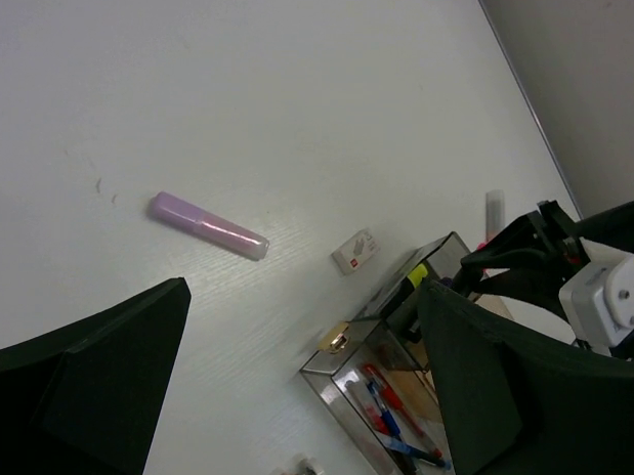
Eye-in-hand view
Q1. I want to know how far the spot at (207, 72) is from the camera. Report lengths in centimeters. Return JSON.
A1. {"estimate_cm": 43.5}

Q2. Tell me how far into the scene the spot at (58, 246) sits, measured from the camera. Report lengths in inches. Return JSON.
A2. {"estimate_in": 13.0}

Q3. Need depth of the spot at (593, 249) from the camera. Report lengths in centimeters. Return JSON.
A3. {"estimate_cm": 28.5}

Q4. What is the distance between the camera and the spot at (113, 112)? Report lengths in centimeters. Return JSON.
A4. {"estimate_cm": 37.6}

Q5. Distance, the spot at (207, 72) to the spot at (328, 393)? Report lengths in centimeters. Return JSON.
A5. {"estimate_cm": 36.8}

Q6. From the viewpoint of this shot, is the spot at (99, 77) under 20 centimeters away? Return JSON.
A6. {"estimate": false}

